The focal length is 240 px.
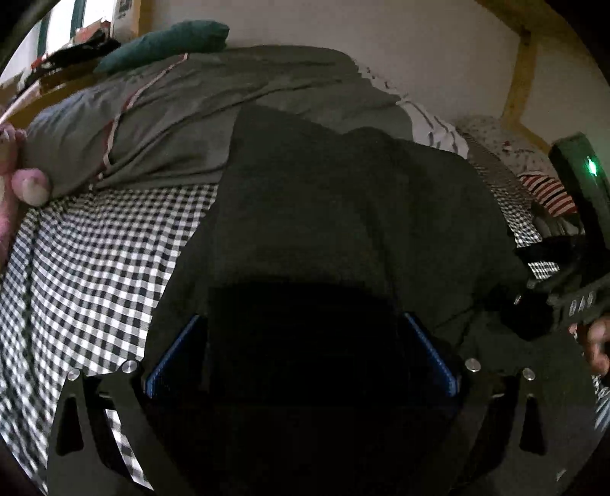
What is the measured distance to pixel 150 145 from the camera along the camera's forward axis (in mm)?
249

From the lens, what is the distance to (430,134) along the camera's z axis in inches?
13.96

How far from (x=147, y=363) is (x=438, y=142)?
49.9 centimetres

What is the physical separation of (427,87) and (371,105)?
843mm

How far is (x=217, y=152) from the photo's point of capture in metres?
0.285

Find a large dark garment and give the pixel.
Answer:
(343, 214)

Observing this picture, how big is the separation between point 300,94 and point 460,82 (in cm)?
105.7

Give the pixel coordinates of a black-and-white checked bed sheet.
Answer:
(95, 267)

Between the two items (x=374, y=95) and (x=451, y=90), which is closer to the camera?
(x=374, y=95)

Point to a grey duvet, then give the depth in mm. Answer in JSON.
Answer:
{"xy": [210, 107], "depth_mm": 272}

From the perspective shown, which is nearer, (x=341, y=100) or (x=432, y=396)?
(x=432, y=396)

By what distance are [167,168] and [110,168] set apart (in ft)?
0.323

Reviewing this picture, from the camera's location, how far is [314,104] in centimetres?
30.5

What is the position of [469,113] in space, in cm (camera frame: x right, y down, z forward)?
(88.2, -73.8, 83.8)

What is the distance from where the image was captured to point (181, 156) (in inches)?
10.73

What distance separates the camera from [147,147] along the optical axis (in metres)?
0.249

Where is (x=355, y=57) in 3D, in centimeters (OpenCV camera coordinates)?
(21.9, -82.2, 71.5)

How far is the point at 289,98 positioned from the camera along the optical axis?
302 millimetres

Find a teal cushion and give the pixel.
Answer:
(172, 42)

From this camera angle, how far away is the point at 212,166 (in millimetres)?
289
